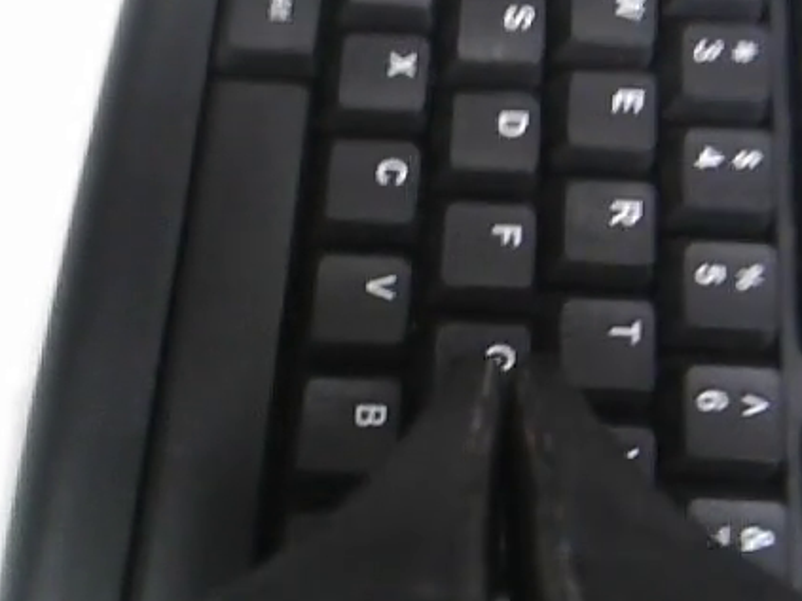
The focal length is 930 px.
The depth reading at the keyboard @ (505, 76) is 16 centimeters.
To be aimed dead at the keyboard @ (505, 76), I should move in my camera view up.
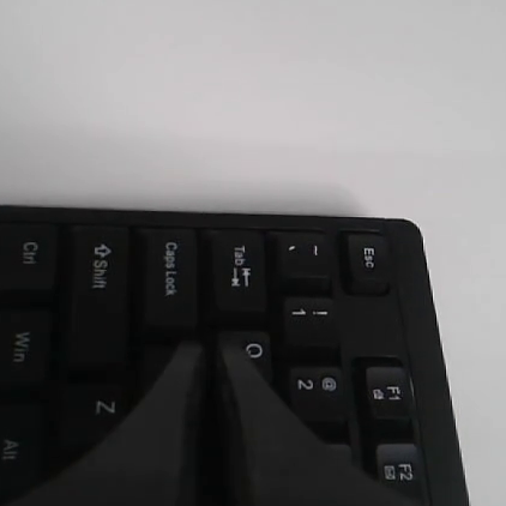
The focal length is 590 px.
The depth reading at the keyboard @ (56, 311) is 15 centimeters.
